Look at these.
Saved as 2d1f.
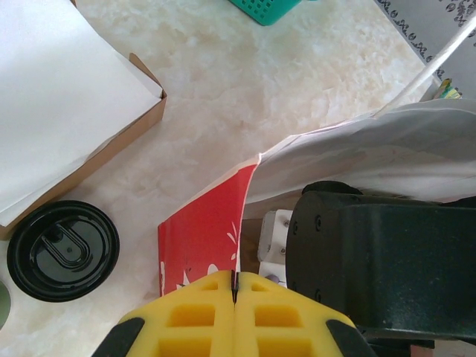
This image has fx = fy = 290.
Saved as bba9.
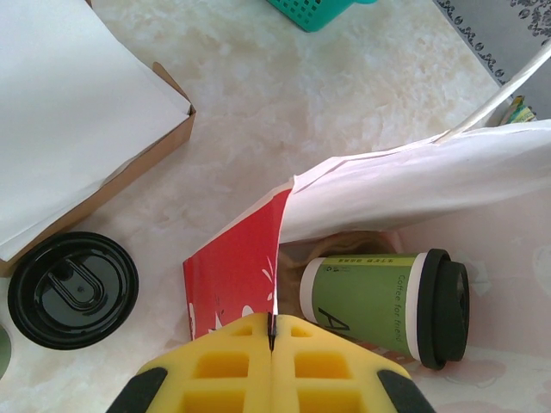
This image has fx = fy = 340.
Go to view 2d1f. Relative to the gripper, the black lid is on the left.
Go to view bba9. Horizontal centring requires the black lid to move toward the right.
